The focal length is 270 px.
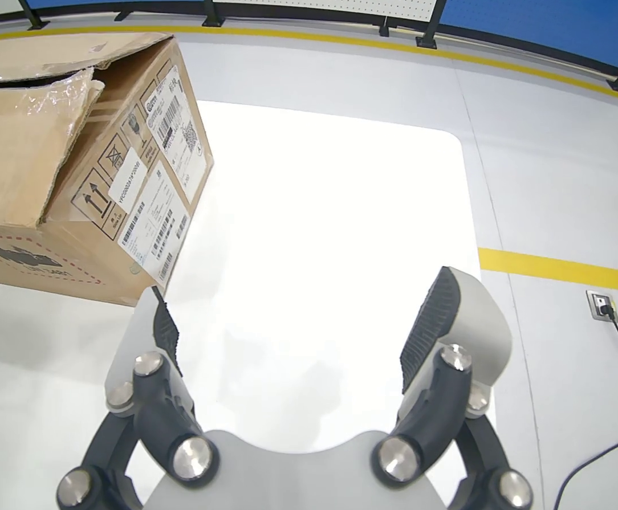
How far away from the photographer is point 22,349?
0.277 meters

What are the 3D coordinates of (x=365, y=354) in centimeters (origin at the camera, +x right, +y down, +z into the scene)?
(5.8, 10.6, 28.7)

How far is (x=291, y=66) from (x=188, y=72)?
619 millimetres

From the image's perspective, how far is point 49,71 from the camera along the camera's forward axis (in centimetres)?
19.1

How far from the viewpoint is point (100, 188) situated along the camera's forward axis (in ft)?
0.658

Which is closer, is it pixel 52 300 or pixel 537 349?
pixel 52 300

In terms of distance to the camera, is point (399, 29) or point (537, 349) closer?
point (537, 349)

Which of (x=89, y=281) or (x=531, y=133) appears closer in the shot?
(x=89, y=281)

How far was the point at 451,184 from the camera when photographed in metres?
0.404

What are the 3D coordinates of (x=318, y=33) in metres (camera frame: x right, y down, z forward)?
(0.062, -1.541, 1.856)

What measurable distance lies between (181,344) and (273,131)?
1.117 ft

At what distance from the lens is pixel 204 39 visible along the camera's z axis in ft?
5.875

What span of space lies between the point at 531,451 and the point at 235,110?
3.676 ft

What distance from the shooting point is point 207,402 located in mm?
262

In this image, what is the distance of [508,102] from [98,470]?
86.69 inches

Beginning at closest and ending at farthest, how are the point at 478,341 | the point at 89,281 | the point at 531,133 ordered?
the point at 478,341, the point at 89,281, the point at 531,133

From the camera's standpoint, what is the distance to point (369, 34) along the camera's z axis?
1869 millimetres

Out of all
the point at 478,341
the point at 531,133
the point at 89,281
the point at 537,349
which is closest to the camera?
the point at 478,341

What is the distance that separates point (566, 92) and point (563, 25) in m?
0.416

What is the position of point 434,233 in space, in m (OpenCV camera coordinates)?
(0.165, -0.026, 0.361)

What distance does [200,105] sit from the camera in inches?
18.44

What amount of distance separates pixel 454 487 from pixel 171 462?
289 millimetres

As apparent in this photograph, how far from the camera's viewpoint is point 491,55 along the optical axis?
1814 mm
